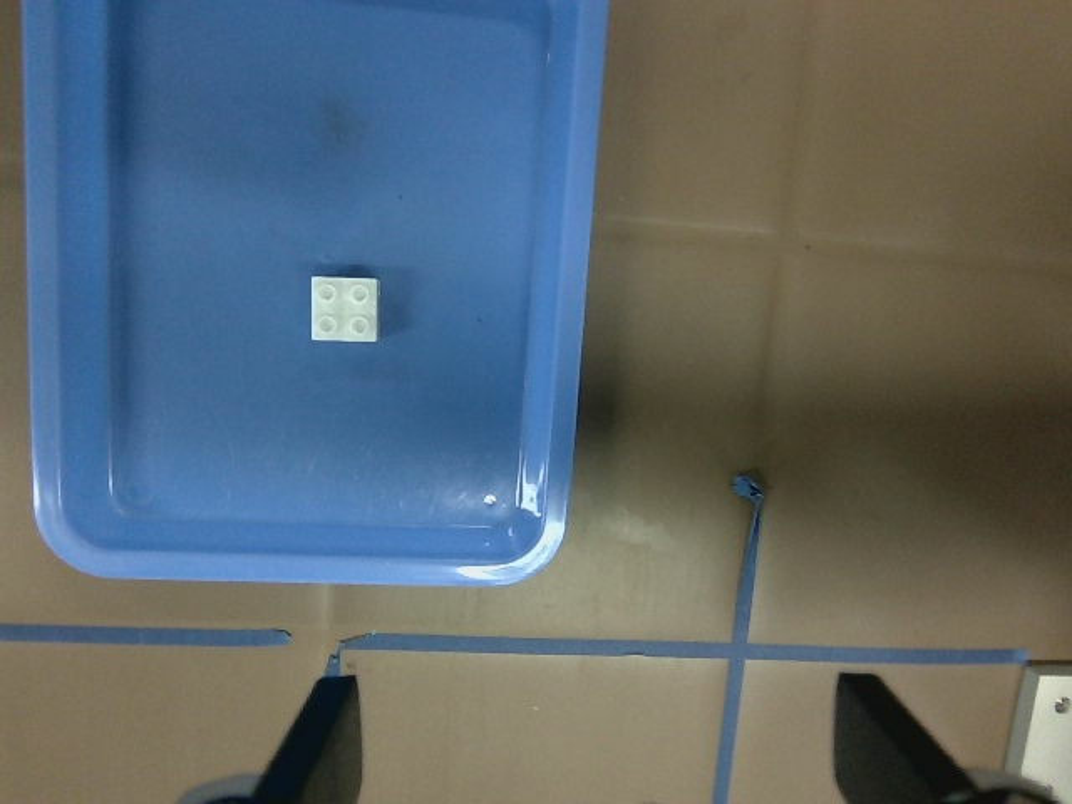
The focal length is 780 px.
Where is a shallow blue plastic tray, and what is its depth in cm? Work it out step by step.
Location: (228, 151)
Opposite edges: (30, 292), (583, 292)
Size in the image = 583 - 30 = 553 px
True size: about 26.3 cm
Depth = focal length * true size / size in the image = 780 * 26.3 / 553 = 37.1 cm
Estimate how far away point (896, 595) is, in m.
0.48
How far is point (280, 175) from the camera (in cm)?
39.6
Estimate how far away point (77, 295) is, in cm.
37.9
